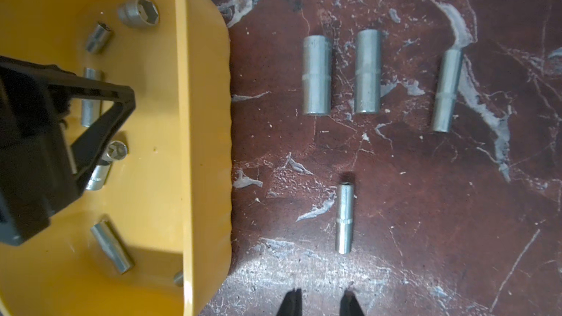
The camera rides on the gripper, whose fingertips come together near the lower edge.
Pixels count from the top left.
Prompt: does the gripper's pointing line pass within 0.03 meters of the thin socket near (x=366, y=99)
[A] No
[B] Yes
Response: [A]

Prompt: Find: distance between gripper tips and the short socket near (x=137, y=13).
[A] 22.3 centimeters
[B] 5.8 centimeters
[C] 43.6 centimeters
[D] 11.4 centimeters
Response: [A]

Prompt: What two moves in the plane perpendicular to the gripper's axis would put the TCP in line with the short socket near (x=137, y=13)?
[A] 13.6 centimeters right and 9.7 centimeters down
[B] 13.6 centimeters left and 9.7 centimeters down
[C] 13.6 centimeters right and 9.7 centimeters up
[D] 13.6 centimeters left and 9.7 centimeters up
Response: [D]

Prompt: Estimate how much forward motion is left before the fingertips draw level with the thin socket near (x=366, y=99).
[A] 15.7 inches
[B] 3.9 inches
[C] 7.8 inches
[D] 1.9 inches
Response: [B]

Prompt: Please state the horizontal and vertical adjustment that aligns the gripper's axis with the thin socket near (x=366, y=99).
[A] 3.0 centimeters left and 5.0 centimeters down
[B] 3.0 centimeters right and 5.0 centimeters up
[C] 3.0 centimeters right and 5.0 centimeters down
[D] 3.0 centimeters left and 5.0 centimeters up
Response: [B]

